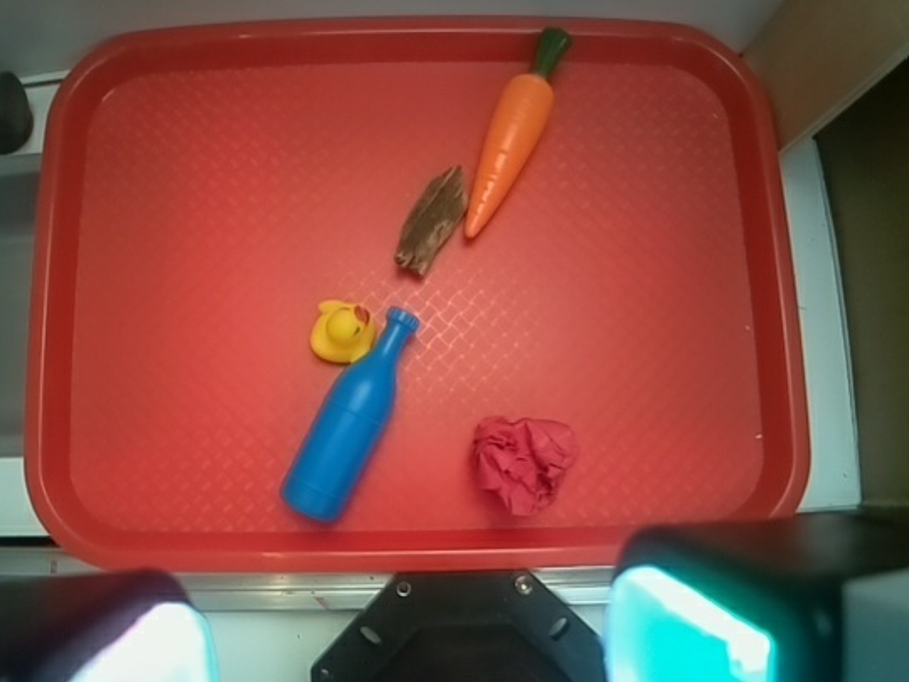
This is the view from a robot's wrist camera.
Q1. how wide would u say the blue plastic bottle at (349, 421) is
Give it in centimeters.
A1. 3.1

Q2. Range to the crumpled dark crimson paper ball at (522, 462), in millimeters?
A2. 253

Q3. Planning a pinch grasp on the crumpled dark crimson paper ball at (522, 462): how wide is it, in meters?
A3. 0.040

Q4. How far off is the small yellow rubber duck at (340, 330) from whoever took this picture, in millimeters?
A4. 273

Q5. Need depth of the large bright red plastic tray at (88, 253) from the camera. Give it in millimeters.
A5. 297

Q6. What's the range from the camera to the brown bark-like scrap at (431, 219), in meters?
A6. 0.289

